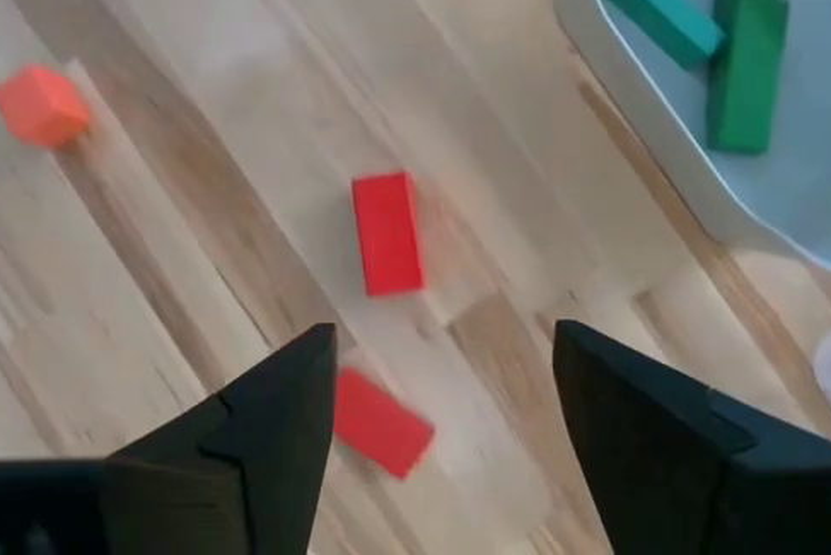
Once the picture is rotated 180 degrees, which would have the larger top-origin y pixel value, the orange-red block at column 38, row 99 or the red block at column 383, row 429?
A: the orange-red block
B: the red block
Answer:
A
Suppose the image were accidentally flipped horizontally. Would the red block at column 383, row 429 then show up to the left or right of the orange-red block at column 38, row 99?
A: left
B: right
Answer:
A
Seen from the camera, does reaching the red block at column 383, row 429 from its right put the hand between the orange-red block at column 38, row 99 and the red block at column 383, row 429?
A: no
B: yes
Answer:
A
